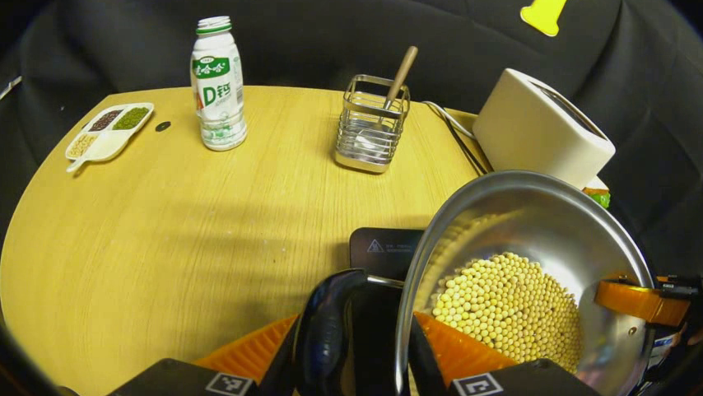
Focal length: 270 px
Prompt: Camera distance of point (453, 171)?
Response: Approx. 0.372 metres

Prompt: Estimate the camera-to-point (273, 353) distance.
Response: Approx. 0.094 metres

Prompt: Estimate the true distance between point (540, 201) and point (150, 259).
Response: Approx. 0.371 metres

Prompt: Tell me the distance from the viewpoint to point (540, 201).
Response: Approx. 0.180 metres

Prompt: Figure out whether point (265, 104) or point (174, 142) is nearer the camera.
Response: Point (174, 142)

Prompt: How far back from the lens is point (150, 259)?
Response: Approx. 0.204 metres

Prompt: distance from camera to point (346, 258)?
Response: Approx. 0.249 metres

